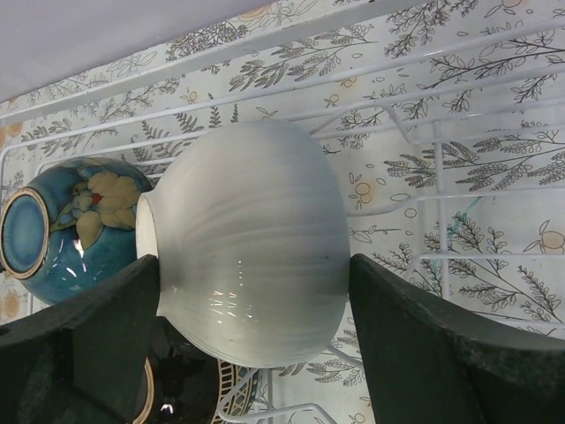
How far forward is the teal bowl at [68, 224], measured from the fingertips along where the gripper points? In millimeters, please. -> 68 millimeters
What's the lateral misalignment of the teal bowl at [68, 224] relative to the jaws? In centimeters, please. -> left 11.8 centimeters
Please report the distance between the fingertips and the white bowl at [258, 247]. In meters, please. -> 0.019 meters
